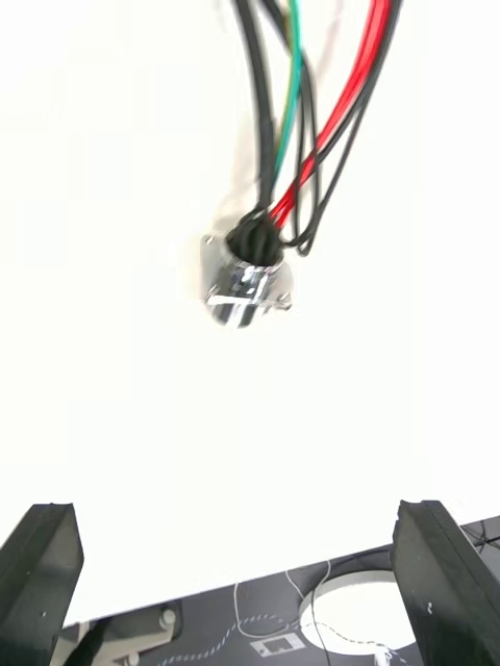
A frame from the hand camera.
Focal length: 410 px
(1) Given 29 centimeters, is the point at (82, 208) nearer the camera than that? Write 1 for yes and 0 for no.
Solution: 1
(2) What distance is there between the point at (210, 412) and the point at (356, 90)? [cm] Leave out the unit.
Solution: 14.6
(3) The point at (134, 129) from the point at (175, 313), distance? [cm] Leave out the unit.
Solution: 7.2
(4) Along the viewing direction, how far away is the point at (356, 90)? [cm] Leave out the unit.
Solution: 12.1
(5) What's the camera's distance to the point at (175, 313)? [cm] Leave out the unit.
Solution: 17.5
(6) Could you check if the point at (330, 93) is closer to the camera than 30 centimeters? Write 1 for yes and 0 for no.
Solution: 1
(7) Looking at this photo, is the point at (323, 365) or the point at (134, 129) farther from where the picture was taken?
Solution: point at (323, 365)
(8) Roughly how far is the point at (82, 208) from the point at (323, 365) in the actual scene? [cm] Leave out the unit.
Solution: 12.0
